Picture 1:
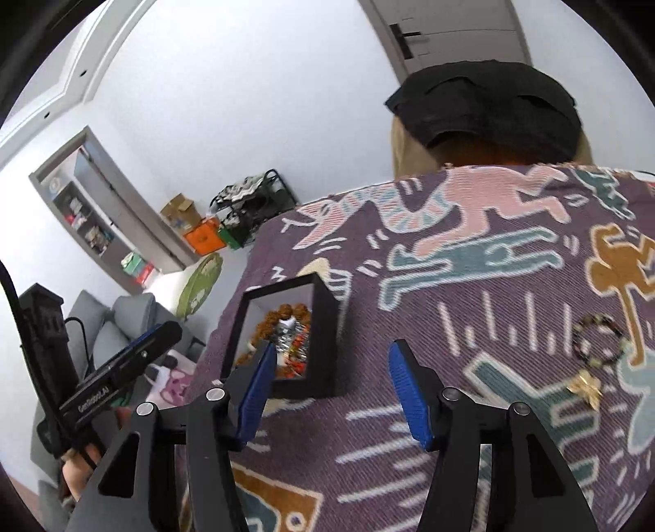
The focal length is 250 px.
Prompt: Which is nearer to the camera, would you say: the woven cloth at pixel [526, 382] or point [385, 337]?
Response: The woven cloth at pixel [526, 382].

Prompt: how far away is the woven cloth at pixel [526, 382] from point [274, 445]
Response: 24.6 cm.

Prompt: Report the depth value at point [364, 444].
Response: 18.5 cm.

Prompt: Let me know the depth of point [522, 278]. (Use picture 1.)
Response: 21.0 cm.

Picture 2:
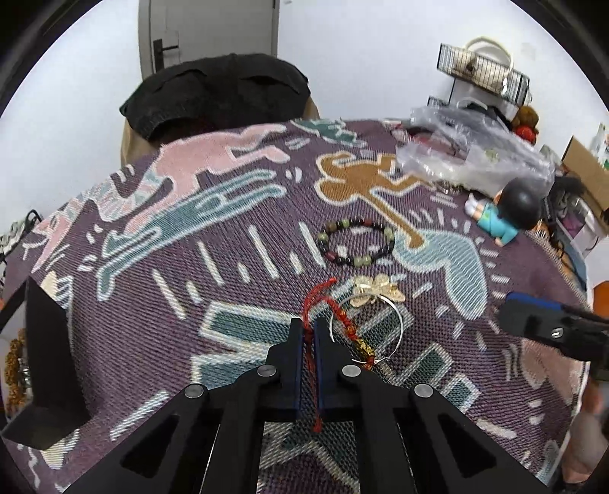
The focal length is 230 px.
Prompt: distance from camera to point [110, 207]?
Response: 22.9 cm.

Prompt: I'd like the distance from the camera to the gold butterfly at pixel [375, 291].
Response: 16.9 cm.

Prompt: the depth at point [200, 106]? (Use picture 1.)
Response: 132.0 cm.

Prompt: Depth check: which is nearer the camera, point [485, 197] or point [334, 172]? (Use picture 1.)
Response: Point [485, 197].

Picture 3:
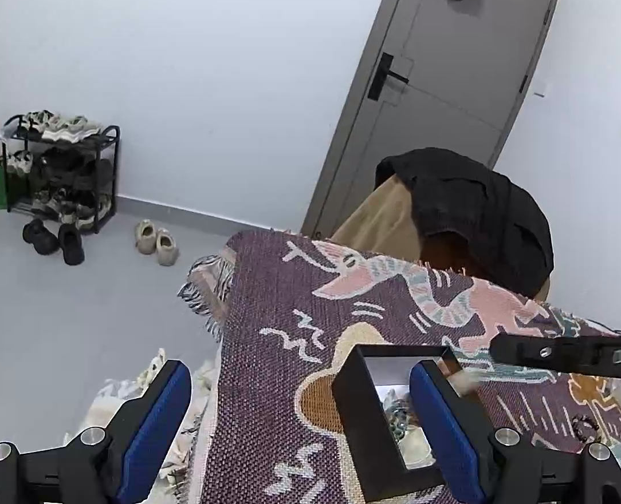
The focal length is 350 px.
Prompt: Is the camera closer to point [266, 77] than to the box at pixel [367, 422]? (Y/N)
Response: N.

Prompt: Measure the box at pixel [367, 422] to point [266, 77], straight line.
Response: 153.7 cm.

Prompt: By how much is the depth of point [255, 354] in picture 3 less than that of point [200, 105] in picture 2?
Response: 9.3 cm.

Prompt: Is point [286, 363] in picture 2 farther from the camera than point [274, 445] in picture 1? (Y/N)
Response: N.

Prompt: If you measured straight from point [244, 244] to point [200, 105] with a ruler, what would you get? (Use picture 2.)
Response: 42.9 cm.

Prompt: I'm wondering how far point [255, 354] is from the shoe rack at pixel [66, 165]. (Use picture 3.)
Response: 160.8 cm.

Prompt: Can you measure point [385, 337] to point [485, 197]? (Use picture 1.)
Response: 24.6 cm.

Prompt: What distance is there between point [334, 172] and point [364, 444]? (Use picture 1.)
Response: 176.5 cm.

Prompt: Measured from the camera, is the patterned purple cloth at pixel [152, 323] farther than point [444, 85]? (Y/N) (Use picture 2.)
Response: N.

